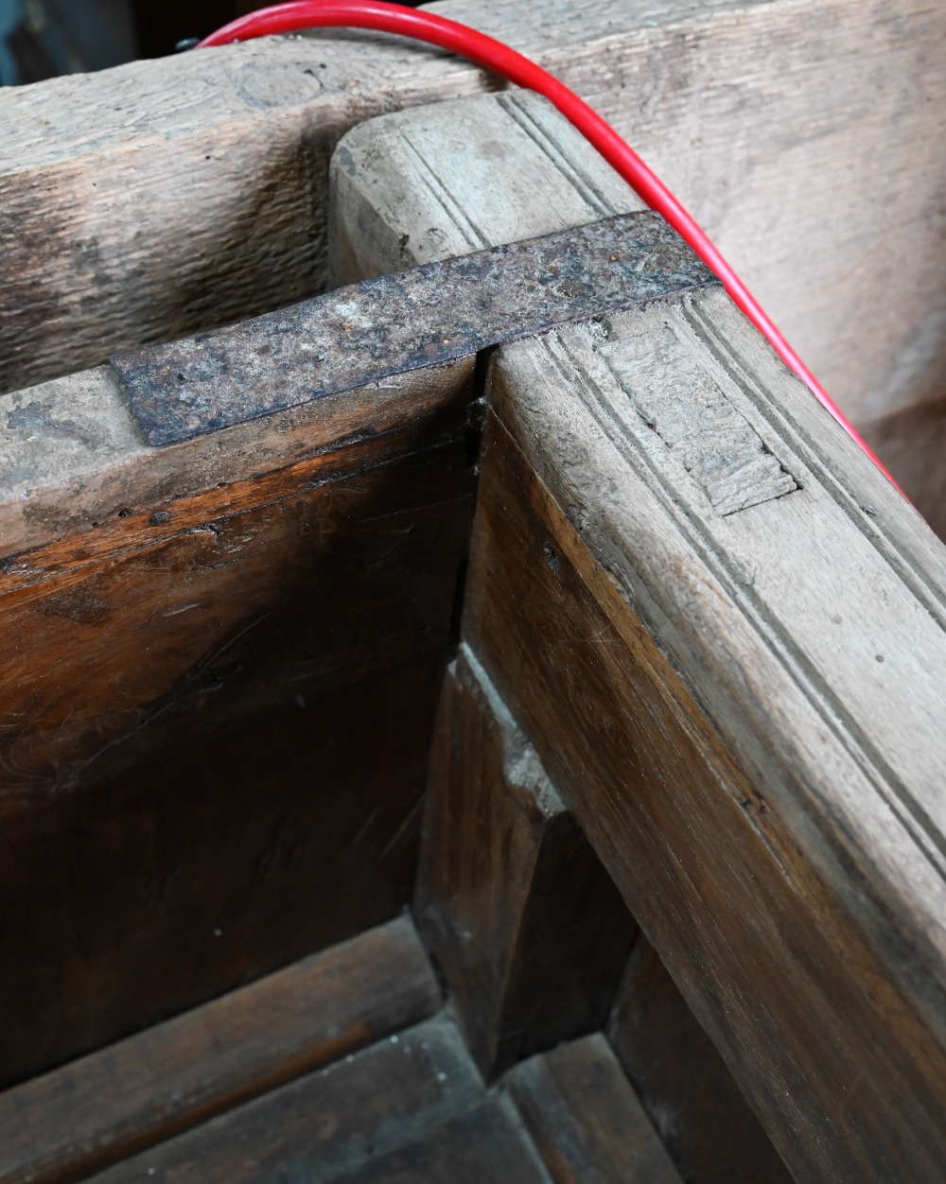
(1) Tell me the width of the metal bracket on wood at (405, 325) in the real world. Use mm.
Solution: 38 millimetres.
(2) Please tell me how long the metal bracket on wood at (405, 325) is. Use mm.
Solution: 230 millimetres.
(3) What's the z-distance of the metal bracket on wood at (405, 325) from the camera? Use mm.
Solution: 717 millimetres.
